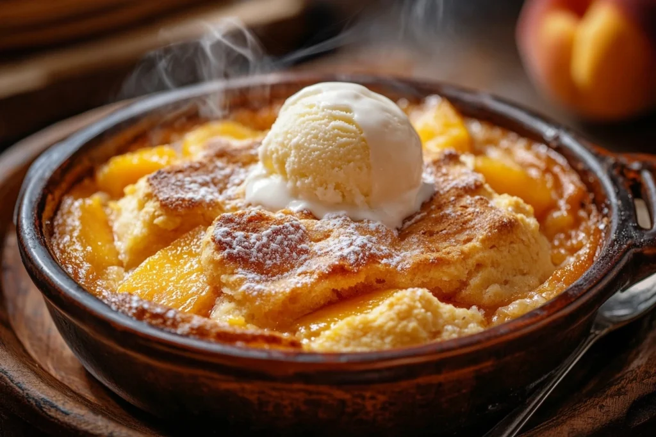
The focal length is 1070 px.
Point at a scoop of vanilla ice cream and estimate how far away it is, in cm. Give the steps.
Position in the image: (340, 157)
Edges: (261, 148), (421, 164)
Span in pixels = sqrt((421 - 261)**2 + (164 - 148)**2) = 161 px
True span ~ 5.3 cm
Distance from the camera = focal length * true span / span in pixels = 1070 * 5.3 / 161 = 35.2 cm
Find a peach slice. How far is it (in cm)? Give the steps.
Position in the image: (173, 277)
Edges: (117, 290), (201, 270)
Span in pixels = sqrt((201 - 117)**2 + (290 - 270)**2) = 86 px
True span ~ 2.7 cm
Distance from the camera = focal length * true span / span in pixels = 1070 * 2.7 / 86 = 33.6 cm
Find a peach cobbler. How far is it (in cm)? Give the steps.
Position in the image: (330, 224)
Edges: (54, 232), (601, 220)
Span in pixels = sqrt((601 - 54)**2 + (232 - 220)**2) = 547 px
True span ~ 17.8 cm
Distance from the camera = focal length * true span / span in pixels = 1070 * 17.8 / 547 = 34.8 cm
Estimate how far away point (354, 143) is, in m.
0.349
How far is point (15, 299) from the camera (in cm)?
38.7
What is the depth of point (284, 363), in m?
0.283
